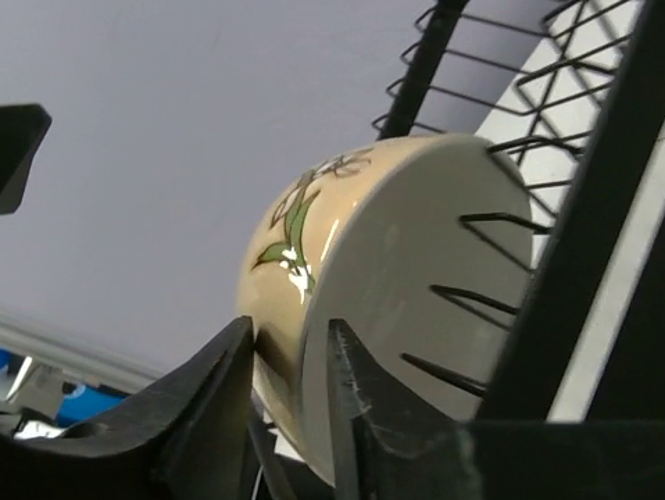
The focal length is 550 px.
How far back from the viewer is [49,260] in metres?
0.70

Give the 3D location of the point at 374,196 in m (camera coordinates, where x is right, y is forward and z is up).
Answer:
(0.011, 0.150, 0.015)

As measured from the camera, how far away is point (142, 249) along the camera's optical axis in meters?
0.68

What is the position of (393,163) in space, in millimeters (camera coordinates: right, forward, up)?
(17, 155, 24)

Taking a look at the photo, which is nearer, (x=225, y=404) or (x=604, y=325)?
(x=225, y=404)

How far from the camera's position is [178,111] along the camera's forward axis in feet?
1.91

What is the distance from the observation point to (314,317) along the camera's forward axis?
0.488ft

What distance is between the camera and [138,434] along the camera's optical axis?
71 mm

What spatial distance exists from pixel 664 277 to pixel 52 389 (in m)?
1.00

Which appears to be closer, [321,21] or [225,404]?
[225,404]

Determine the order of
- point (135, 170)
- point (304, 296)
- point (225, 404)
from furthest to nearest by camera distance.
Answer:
point (135, 170)
point (304, 296)
point (225, 404)

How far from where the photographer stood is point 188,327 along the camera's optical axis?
751mm

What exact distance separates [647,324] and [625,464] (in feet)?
0.61

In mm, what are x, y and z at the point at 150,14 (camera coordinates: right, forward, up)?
(-179, 529, 231)

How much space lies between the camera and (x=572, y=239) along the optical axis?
0.458 ft

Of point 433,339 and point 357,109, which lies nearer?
point 433,339

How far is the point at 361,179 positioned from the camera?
0.509 ft

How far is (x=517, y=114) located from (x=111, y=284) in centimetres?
54.0

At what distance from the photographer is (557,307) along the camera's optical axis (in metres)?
0.14

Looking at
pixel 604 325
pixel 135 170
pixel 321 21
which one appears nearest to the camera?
pixel 604 325

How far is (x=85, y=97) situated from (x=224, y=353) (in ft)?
1.83

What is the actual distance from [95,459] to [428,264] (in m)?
0.15

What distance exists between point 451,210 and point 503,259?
3.5 centimetres
